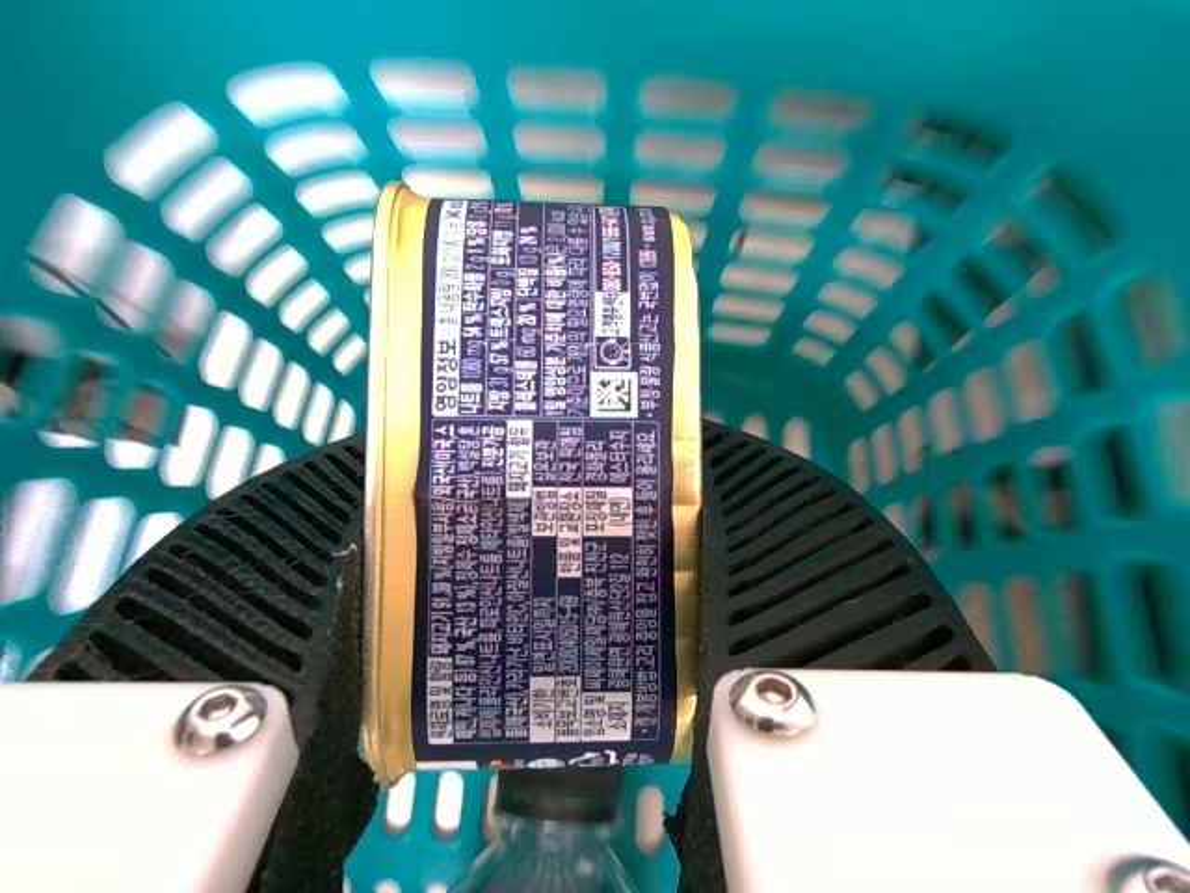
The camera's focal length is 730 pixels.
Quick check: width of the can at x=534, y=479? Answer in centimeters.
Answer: 4.8 cm
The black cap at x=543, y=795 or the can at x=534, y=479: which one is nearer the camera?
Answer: the can
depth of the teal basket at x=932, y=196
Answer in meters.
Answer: 0.204 m
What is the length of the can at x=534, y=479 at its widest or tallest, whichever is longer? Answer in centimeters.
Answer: 8.3 cm
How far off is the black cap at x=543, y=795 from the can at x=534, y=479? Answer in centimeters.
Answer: 15.9 cm
